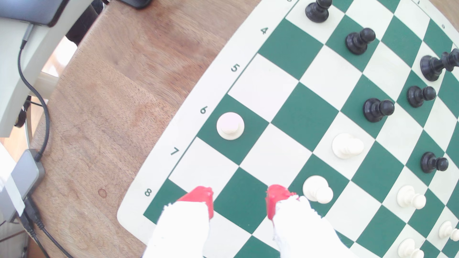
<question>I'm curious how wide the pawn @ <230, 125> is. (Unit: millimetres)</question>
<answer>19 mm</answer>
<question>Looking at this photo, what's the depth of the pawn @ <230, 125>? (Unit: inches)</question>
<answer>7.8 in</answer>
